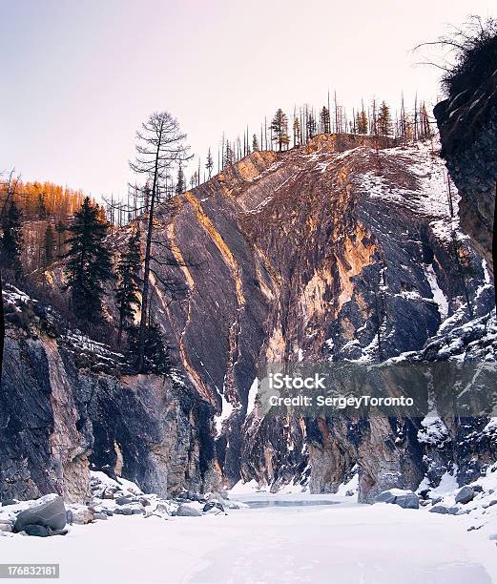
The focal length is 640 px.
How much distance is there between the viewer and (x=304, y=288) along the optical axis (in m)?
72.4

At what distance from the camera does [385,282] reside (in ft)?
193

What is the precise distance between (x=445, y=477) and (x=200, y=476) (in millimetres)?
13758

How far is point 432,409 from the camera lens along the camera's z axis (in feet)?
135

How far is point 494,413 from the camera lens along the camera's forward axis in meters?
31.7

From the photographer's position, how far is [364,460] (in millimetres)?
44719

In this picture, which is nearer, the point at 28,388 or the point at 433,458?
the point at 28,388

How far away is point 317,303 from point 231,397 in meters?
15.0

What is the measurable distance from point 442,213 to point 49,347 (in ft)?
174

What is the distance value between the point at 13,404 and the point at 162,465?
12.3 metres

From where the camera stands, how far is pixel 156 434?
91.5ft

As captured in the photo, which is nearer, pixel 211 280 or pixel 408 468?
pixel 408 468

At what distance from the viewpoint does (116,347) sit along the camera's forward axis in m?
29.9

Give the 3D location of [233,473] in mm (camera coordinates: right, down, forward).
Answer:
(-1714, 20403, 71312)

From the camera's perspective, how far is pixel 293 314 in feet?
243

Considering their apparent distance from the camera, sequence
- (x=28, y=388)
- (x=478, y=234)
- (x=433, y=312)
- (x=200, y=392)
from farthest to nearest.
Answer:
(x=200, y=392), (x=433, y=312), (x=28, y=388), (x=478, y=234)

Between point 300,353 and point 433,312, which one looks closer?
point 433,312

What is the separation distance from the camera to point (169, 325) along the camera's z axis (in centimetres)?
7100

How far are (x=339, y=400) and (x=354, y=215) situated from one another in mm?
25718

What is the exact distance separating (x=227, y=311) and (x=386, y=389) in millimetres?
36260

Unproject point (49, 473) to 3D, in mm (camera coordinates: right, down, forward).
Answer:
(-5557, 5065, 17703)

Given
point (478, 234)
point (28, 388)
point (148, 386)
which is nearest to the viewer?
point (478, 234)

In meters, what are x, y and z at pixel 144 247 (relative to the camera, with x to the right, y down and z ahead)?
(-12.26, -5.23, 74.88)
